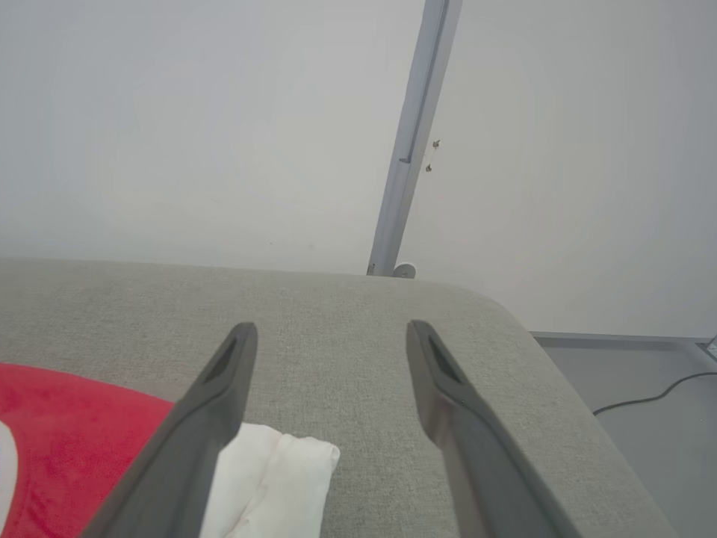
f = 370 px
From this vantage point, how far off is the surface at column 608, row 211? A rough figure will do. ~74 centimetres.
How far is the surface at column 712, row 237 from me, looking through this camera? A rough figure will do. ~83 centimetres.
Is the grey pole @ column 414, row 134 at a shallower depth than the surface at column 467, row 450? No.
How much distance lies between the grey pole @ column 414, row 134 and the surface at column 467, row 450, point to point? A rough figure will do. ~56 centimetres.
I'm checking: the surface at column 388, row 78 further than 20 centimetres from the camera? Yes.
